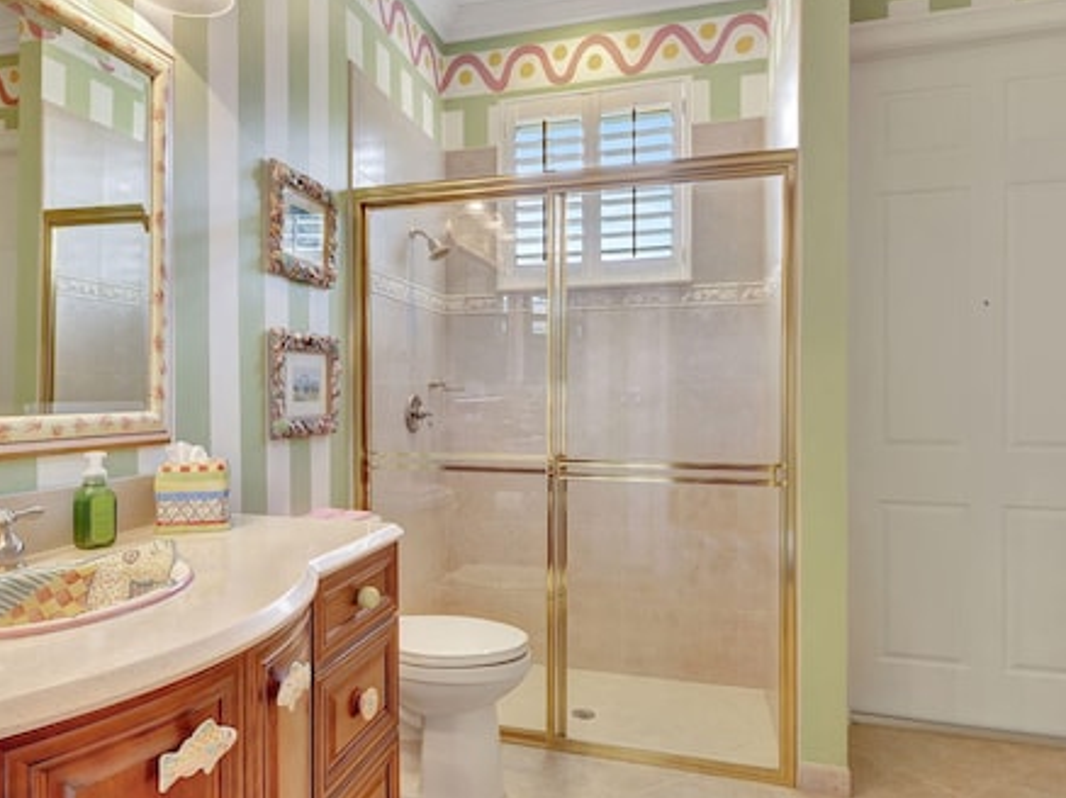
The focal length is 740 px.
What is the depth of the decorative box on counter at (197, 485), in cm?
154.7
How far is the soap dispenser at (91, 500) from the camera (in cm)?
138.5
